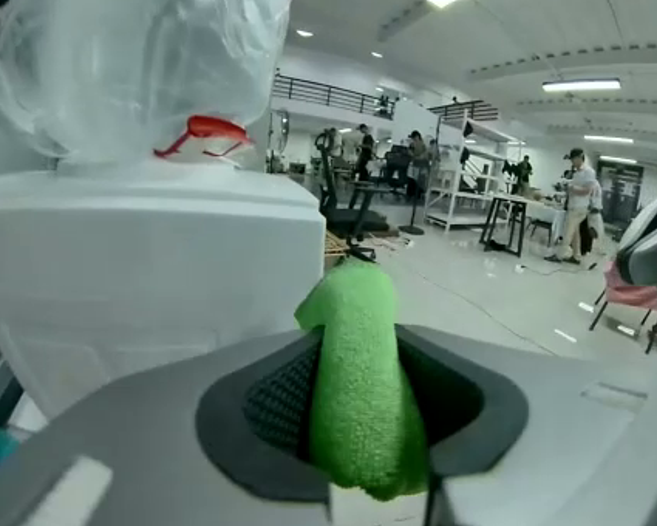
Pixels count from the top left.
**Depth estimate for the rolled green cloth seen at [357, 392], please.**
about 0.09 m

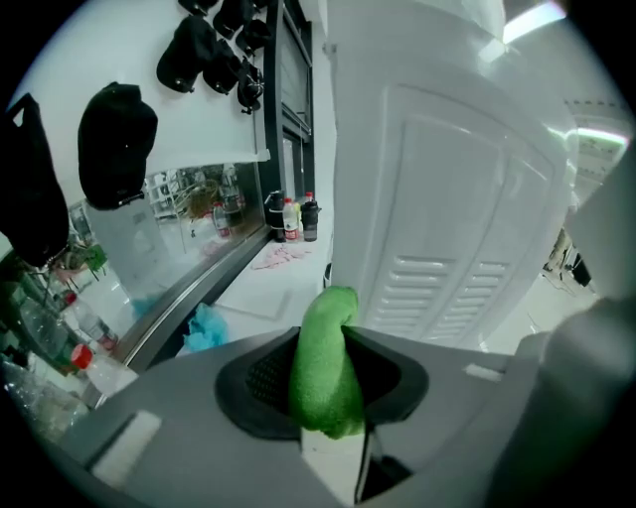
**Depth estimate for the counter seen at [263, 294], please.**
about 0.43 m

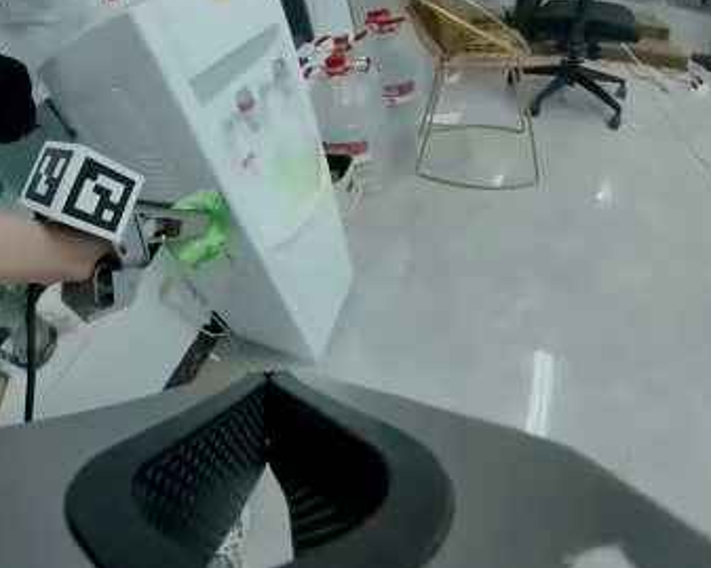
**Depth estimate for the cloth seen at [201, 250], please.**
about 0.34 m

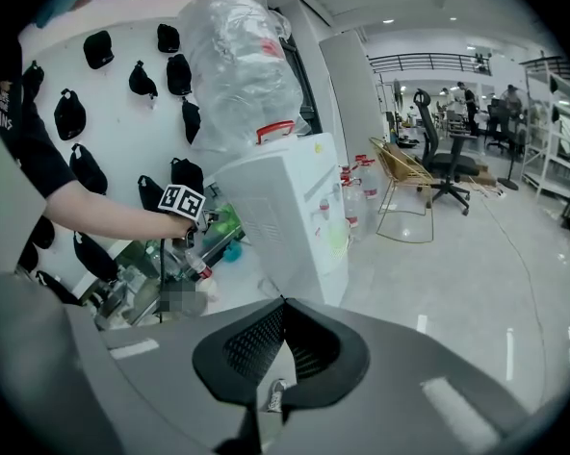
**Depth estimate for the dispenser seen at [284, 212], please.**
about 0.33 m

